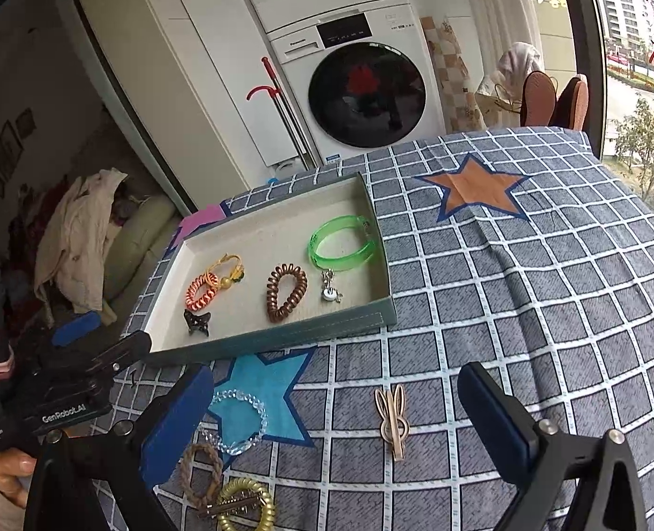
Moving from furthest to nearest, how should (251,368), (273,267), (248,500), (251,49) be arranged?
1. (251,49)
2. (273,267)
3. (251,368)
4. (248,500)

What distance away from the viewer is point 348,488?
149mm

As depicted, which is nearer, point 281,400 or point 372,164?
point 281,400

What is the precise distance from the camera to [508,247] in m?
0.236

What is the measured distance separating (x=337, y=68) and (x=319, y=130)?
300mm

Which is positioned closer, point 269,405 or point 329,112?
point 269,405

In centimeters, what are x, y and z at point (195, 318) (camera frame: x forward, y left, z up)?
(29.0, 14.3, -5.6)

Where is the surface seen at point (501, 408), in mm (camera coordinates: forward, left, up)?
(69, -53, -43)

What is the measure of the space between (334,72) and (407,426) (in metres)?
1.225

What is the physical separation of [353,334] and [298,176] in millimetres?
337

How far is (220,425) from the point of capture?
0.214 metres

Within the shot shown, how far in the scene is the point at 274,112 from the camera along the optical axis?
1161mm

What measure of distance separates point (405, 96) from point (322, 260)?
1100 millimetres

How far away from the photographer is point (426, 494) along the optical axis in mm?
130

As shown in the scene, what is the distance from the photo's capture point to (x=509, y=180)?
0.301m

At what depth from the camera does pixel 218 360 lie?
0.878 ft

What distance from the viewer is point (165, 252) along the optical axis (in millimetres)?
495

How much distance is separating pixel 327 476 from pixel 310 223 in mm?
288

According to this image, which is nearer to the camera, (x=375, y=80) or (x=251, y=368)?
(x=251, y=368)

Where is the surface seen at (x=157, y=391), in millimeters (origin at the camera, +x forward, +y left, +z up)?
(263, 191, -138)

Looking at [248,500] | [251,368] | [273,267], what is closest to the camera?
[248,500]

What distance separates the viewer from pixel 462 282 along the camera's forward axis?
0.231 metres

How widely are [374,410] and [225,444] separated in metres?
0.128
